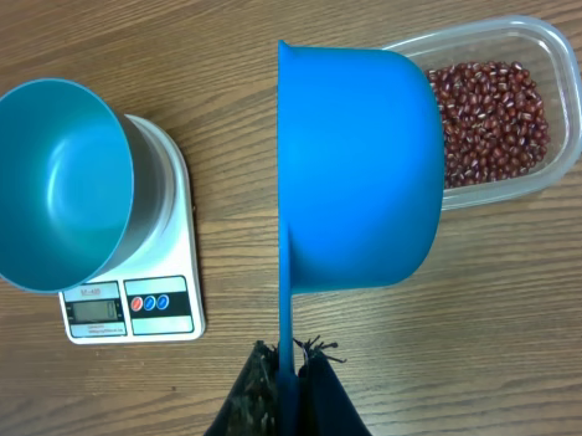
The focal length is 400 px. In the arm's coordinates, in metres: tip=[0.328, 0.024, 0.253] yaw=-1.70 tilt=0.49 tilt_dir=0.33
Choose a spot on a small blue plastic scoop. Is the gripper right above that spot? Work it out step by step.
Small blue plastic scoop: at (359, 117)
Going straight down, the gripper lands at: (370, 265)
Gap right in the image ≈ 0.013 m (measured parallel to the ground, though from here the point appears left of the landing spot)
Gap up in the image ≈ 0.059 m
Image right, in the arm's axes = (cos(yaw), sin(yaw)) = (cos(-1.70), sin(-1.70)) = (-0.129, -0.992)
Image up, in the arm's axes = (-sin(yaw), cos(yaw)) = (0.992, -0.129)
Move = gap right · image right + gap up · image up = 0.013 · (-0.129, -0.992) + 0.059 · (0.992, -0.129) = (0.057, -0.021) m
New position = tip + move = (0.328, 0.024) + (0.057, -0.021) = (0.385, 0.003) m
Length of the move = √(0.057² + (-0.021)²) = 0.061 m
Lined up (within 0.02 m)? 0.061 ≥ 0.02, so no
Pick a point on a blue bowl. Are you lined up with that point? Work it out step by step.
Blue bowl: at (58, 196)
Going straight down, the gripper lands at: (370, 265)
Gap right in the image ≈ -0.293 m
Gap up in the image ≈ 0.060 m
Image right, in the arm's axes = (cos(yaw), sin(yaw)) = (cos(-1.70), sin(-1.70)) = (-0.129, -0.992)
Image up, in the arm's axes = (-sin(yaw), cos(yaw)) = (0.992, -0.129)
Move = gap right · image right + gap up · image up = -0.293 · (-0.129, -0.992) + 0.060 · (0.992, -0.129) = (0.097, 0.283) m
New position = tip + move = (0.328, 0.024) + (0.097, 0.283) = (0.425, 0.307) m
Length of the move = √(0.097² + 0.283²) = 0.299 m
Lined up (within 0.02 m)? 0.299 ≥ 0.02, so no
